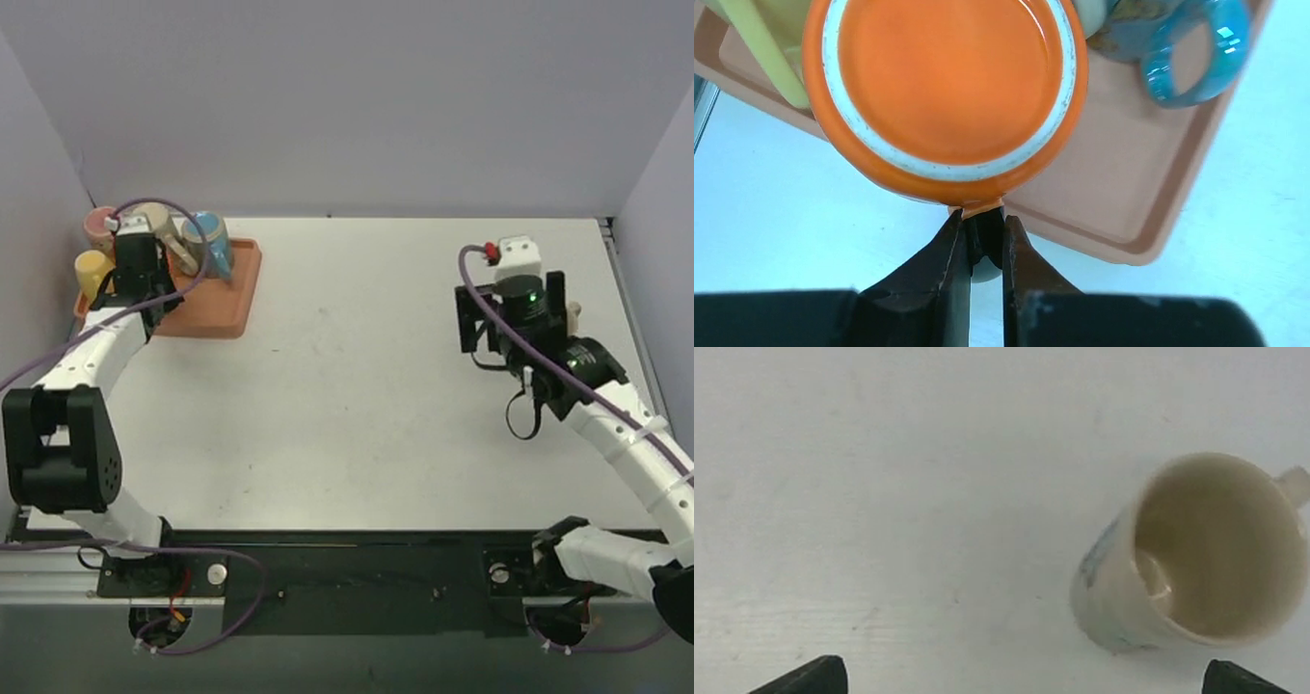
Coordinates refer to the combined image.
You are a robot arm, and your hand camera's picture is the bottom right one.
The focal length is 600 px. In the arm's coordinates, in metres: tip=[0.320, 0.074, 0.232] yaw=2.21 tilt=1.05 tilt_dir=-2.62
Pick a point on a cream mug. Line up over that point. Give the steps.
Cream mug: at (1220, 544)
Spot straight below the gripper: (958, 687)
Gap right in the picture ≈ 0.138 m
Gap up in the picture ≈ 0.078 m
Picture right, in the arm's axes = (cos(yaw), sin(yaw)) = (cos(2.21), sin(2.21)) = (-0.597, 0.803)
Picture up, in the arm's axes = (-sin(yaw), cos(yaw)) = (-0.803, -0.597)
Move = gap right · picture right + gap up · picture up = 0.138 · (-0.597, 0.803) + 0.078 · (-0.803, -0.597) = (-0.145, 0.064) m
Goal = tip + move = (0.320, 0.074) + (-0.145, 0.064) = (0.175, 0.138) m
Distance to move = √((-0.145)² + 0.064²) = 0.158 m
Lined up before the move (within 0.02 m)? 0.158 ≥ 0.02, so no
